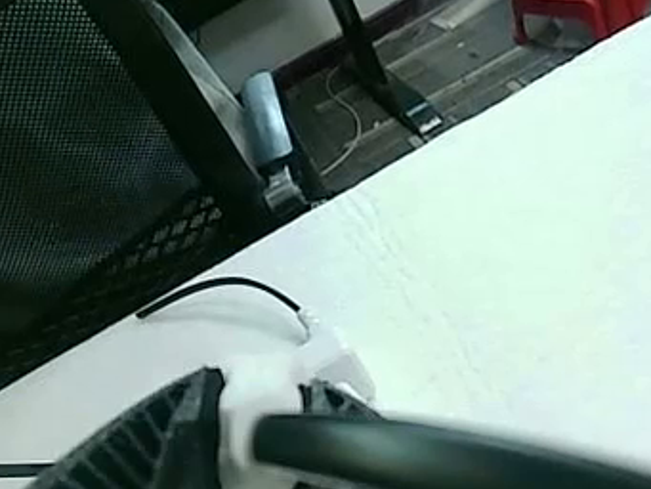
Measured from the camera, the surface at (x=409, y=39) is 235.1 centimetres away.
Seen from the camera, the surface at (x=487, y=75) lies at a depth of 203.5 centimetres.
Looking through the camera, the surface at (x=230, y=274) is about 50.2 centimetres away.
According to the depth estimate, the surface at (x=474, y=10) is 231.0 centimetres from the camera.
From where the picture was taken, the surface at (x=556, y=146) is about 46.9 centimetres away.
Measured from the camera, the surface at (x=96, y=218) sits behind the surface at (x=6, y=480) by 35.6 centimetres.
